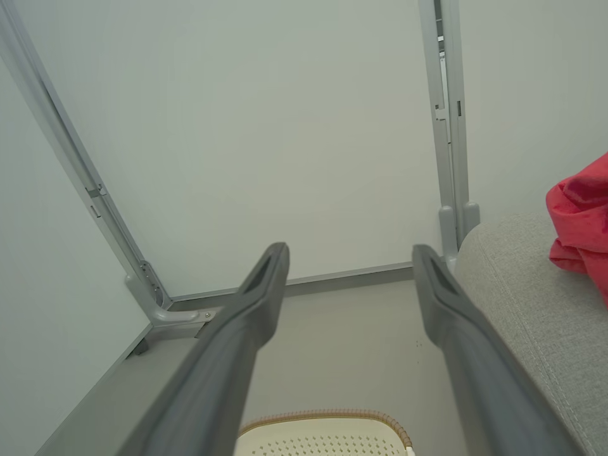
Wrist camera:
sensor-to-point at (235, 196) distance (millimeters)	906
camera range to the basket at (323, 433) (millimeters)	477
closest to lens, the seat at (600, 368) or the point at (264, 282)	point at (264, 282)
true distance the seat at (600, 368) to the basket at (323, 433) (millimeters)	391
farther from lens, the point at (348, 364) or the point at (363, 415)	point at (348, 364)
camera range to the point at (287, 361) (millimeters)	799
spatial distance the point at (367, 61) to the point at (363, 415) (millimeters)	709
